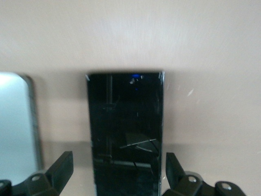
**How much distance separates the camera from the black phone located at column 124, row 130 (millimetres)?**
152 millimetres.

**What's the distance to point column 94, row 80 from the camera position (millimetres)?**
143 millimetres.

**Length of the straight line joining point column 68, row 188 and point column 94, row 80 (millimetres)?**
134 millimetres.

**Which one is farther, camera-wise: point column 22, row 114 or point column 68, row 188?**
Point column 68, row 188.

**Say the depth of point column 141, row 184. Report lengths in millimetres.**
164 millimetres.

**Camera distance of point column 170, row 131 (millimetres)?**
163 millimetres.

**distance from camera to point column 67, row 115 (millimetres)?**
163 millimetres.

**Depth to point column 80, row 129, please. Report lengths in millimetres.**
166 millimetres.

